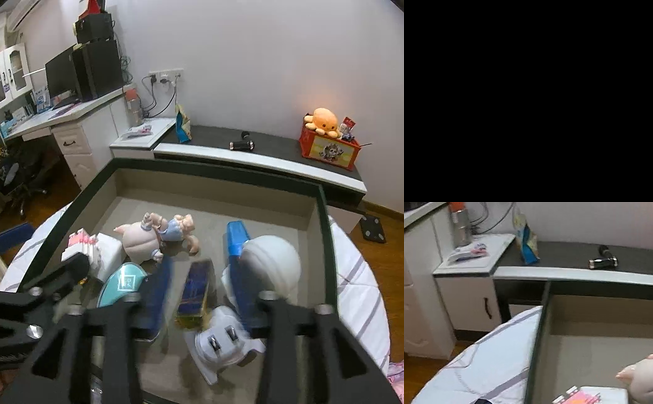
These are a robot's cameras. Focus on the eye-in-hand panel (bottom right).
Operator: Looking at this photo, would you say the striped cloth at <474, 372> is nearer to the camera than the spot at pixel <579, 247>? Answer yes or no.
Robot: yes
Operator: Where along the depth axis is the spot at pixel <641, 224>, counting from the camera?
Robot: ~105.1 centimeters
Operator: How far does the spot at pixel <560, 206> lie from the point of view of this shot?
Robot: ~110.8 centimeters
Operator: Find the depth of the spot at pixel <526, 235>.
Robot: ~97.2 centimeters
Operator: what is distance between the spot at pixel <438, 312> and the spot at pixel <440, 282>
Robot: ~14.7 centimeters
Operator: Find the depth of the spot at pixel <438, 312>.
Robot: ~110.4 centimeters
